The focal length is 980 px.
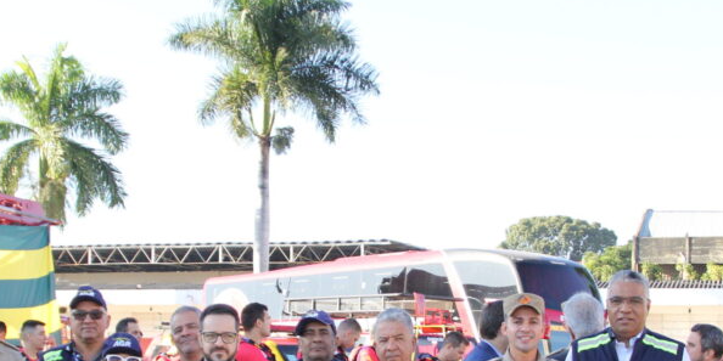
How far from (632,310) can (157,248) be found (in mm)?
46763

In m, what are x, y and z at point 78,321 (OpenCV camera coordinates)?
(-1.62, 0.81, 5.51)

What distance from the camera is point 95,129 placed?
28019mm

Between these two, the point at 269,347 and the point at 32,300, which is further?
the point at 32,300

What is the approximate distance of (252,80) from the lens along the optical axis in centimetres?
2789

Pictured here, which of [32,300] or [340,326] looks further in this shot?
[32,300]

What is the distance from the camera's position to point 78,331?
5.52 meters

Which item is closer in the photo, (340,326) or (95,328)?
(95,328)

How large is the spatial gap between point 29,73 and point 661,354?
25.6 meters

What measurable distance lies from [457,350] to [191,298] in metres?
30.2

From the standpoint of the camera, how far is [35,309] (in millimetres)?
15108

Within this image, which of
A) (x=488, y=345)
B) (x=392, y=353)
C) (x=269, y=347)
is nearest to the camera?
(x=392, y=353)

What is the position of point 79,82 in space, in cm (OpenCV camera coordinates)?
(-810, -282, 2817)

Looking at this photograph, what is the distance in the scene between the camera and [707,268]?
191ft

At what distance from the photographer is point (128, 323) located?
865 cm

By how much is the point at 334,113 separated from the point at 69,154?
755cm

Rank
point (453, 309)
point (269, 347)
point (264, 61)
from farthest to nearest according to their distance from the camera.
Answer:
point (264, 61) > point (453, 309) > point (269, 347)

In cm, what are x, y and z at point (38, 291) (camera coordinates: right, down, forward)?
(-512, 175, 1528)

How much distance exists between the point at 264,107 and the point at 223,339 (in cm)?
2349

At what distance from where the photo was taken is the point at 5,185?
27538 mm

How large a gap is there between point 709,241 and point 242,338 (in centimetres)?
5623

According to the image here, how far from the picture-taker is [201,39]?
92.2 ft

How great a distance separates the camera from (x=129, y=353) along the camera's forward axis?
15.9 feet
